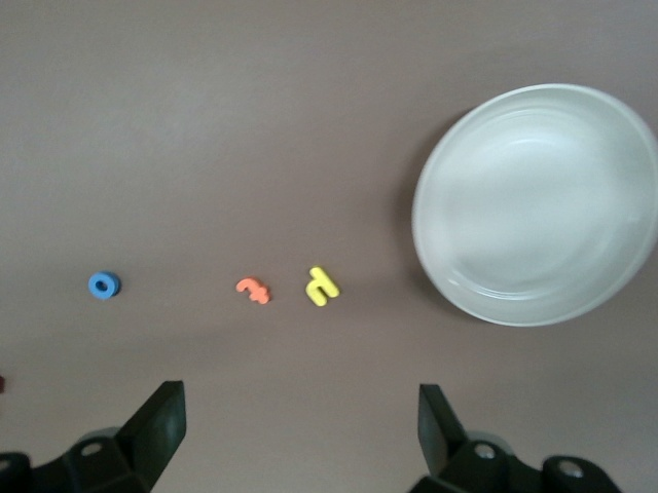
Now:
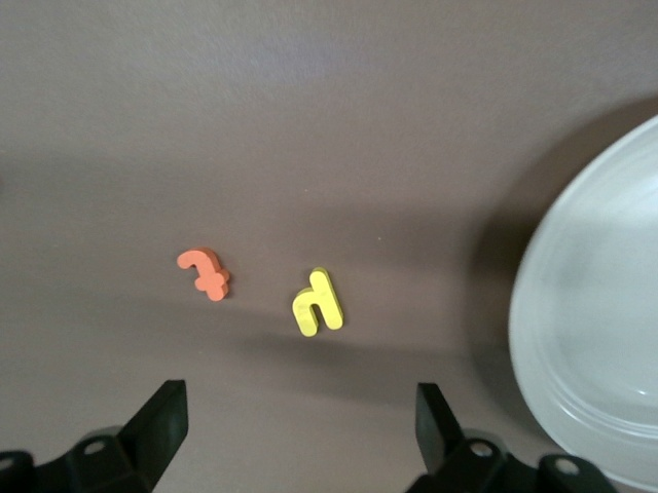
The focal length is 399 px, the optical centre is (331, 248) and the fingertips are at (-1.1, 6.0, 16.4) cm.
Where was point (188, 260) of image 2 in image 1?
[242, 286]
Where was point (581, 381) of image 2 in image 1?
[482, 278]
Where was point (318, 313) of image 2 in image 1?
[323, 290]
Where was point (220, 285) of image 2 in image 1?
[264, 293]
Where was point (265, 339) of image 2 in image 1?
[298, 316]
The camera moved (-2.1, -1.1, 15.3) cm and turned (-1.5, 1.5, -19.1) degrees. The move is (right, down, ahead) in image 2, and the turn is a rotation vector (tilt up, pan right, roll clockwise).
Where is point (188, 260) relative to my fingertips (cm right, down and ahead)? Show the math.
Same point in image 1: (242, 286)
Lens distortion: small
Without the rotation = (242, 286) rotated by (1.5, -1.5, 19.1) degrees = (225, 243)
Disparity in x = 225 − 188 = 37 px
Pixels from centre = 225 − 331 = -106 px
Depth = (focal length × move right − pixels from centre × move ahead) ÷ disparity = (399 × (-2.1) − (-106) × 15.3) ÷ 37 = (-837.9 − (-1621.8)) ÷ 37 = 783.9 ÷ 37 = 21.2 cm
Right of the camera = (x − centre x) × depth ÷ focal length = (188 − 331) × 21.2 ÷ 399 = -7.6 cm
Down from the camera = (y − centre y) × depth ÷ focal length = (260 − 248) × 21.2 ÷ 399 = 0.6 cm
From the fingertips = (right, down, depth) − fingertips = (-7.6, 0.6, 21.2) − (-1.1, 6.0, 16.4) = (-6.5, -5.4, 4.8) cm
Between the fingers? no
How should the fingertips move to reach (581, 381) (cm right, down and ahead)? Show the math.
Same point in image 1: (482, 278)
Lens distortion: small
Without the rotation = (482, 278) rotated by (1.5, -1.5, 19.1) degrees = (454, 313)
Disparity in x = 454 − 581 = -127 px
Pixels from centre = 454 − 331 = 123 px
Depth = (focal length × move right − pixels from centre × move ahead) ÷ disparity = (399 × (-2.1) − 123 × 15.3) ÷ (-127) = (-837.9 − 1881.9) ÷ (-127) = -2719.8 ÷ (-127) = 21.4 cm
Right of the camera ≈ 13.6 cm
Down from the camera ≈ 7.3 cm
From the fingertips = (right, down, depth) − fingertips = (13.6, 7.3, 21.4) − (-1.1, 6.0, 16.4) = (14.7, 1.3, 5.0) cm
Between the fingers? no
